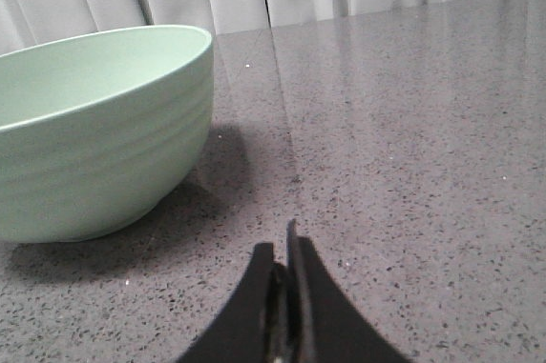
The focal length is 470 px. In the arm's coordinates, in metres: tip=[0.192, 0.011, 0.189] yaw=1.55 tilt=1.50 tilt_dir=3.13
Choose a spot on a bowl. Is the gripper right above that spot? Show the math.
Bowl: at (78, 135)
Spot straight below the gripper: below the image
Error right in the image ~ -0.091 m
Error up in the image ~ 0.102 m
Image right, in the arm's axes = (cos(yaw), sin(yaw)) = (cos(1.55), sin(1.55)) = (0.021, 1.000)
Image up, in the arm's axes = (-sin(yaw), cos(yaw)) = (-1.000, 0.021)
Move = error right * image right + error up * image up = -0.091 * (0.021, 1.000) + 0.102 * (-1.000, 0.021) = (-0.104, -0.089) m
Target = tip + move = (0.192, 0.011) + (-0.104, -0.089) = (0.088, -0.078) m
Distance to move = sqrt((-0.104)**2 + (-0.089)**2) = 0.137 m
Lined up (within 0.02 m)? 0.137 >= 0.02, so no
